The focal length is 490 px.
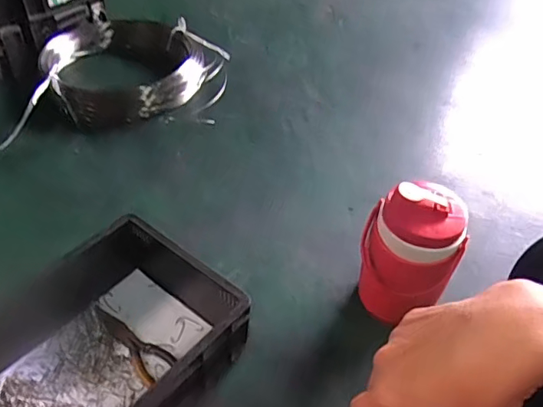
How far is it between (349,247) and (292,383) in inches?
9.99

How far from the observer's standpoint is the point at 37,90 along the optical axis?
107.0 cm

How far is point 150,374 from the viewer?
0.67 m

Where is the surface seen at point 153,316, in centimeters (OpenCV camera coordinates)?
(-17.7, 16.9, 73.9)

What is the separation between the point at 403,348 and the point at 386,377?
0.02m

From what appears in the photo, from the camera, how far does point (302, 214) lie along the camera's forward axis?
0.89m

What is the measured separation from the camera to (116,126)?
1.09 meters

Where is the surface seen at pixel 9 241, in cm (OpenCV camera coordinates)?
(-42.5, 6.2, 79.7)

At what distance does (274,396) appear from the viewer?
680 millimetres

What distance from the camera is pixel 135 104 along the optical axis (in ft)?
3.70

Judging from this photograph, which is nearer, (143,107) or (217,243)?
(217,243)

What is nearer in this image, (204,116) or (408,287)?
(408,287)

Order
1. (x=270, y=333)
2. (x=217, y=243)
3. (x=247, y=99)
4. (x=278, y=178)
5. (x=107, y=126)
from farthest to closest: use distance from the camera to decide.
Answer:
(x=247, y=99), (x=107, y=126), (x=278, y=178), (x=217, y=243), (x=270, y=333)

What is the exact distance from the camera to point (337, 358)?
2.402 ft

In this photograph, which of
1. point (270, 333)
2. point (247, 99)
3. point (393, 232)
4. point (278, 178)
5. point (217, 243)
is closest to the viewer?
point (393, 232)

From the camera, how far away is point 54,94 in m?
1.08

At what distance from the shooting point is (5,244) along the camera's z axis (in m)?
0.80

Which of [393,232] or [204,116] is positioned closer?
[393,232]

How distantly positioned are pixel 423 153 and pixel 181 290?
65.4 cm

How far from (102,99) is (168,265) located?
0.53 metres

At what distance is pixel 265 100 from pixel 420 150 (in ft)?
1.27

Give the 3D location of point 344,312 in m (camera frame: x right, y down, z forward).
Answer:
(0.116, 0.172, 0.783)

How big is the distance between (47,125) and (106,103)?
0.14m
